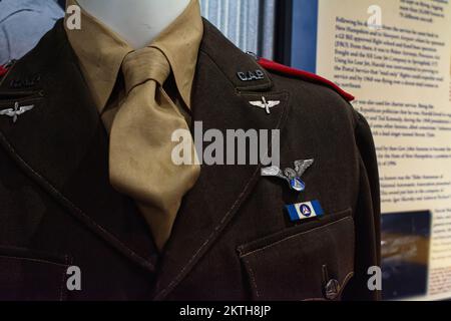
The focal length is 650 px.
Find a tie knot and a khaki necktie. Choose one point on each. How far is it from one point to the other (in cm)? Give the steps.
Tie knot: at (144, 67), depth ≈ 62.9 cm
Khaki necktie: at (148, 143), depth ≈ 60.8 cm
Gap in the image plane ≈ 7.5 cm
Depth gap = 62.9 − 60.8 = 2.1 cm
Total distance = √(gap in the image plane² + depth gap²) = √(7.5² + 2.1²) = 7.8 cm
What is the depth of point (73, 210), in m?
0.64
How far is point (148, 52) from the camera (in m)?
0.64
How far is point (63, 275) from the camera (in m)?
0.63
